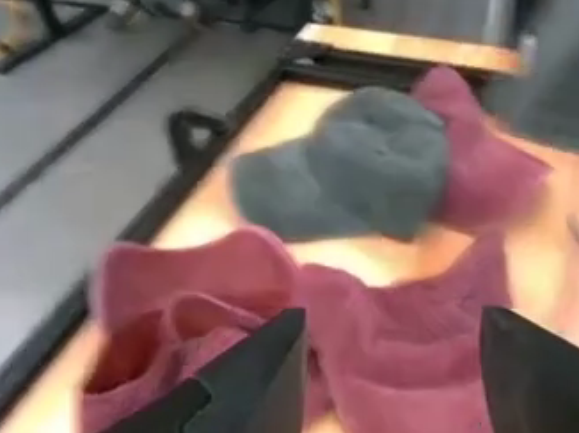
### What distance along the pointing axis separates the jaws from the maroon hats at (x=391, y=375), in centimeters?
22.1 centimeters

